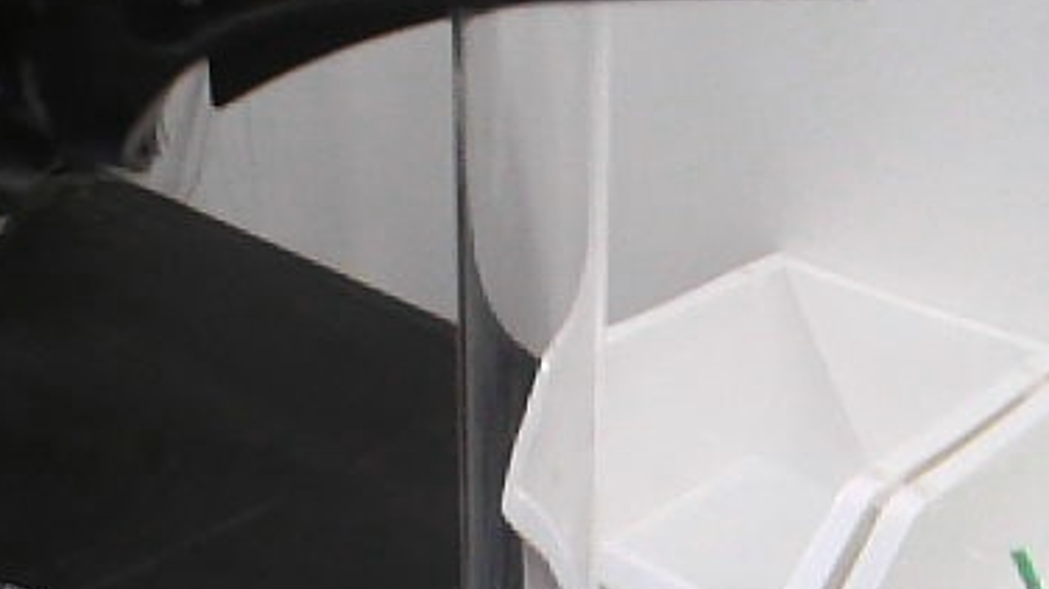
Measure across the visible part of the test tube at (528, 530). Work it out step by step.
Real size ≈ 1.4 cm
Endpoints: (464, 530), (592, 530)
Size in pixels = 592 - 464 = 128 px
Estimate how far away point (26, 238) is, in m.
0.996
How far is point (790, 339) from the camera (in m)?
0.702
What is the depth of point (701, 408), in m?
0.678
